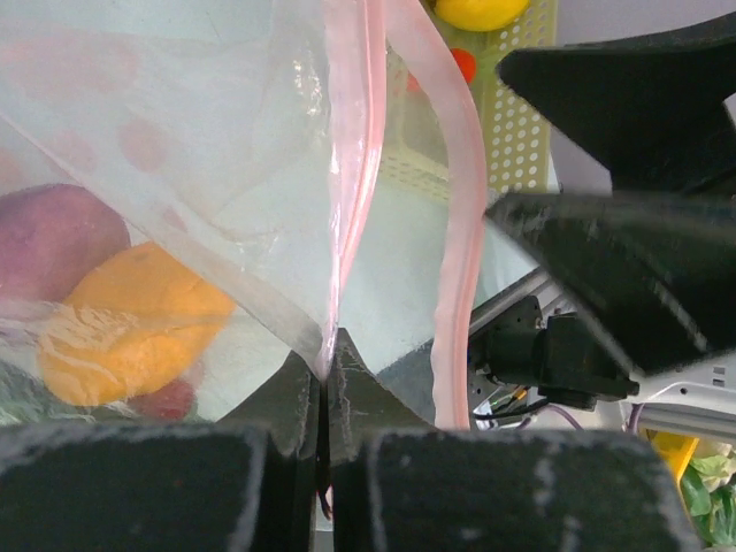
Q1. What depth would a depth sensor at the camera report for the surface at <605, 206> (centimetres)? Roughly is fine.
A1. 15cm.

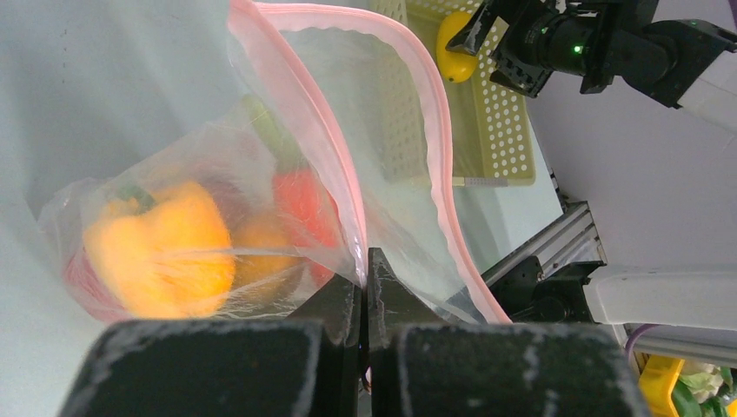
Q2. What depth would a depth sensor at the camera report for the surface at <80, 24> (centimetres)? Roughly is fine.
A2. 33cm.

